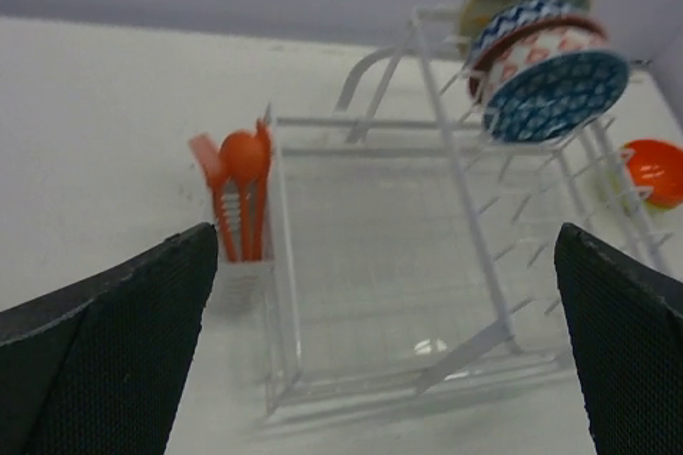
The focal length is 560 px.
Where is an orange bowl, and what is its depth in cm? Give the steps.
Position in the image: (660, 166)
Opposite edges: (650, 139), (681, 202)
Size in the image = √((681 - 650)² + (202 - 139)²) = 70 px
Real size ≈ 10.0 cm
Depth = focal length × real size / size in the image = 560 × 10.0 / 70 = 80.0 cm
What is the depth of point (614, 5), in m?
0.901
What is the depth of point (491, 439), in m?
0.556
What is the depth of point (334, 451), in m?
0.502
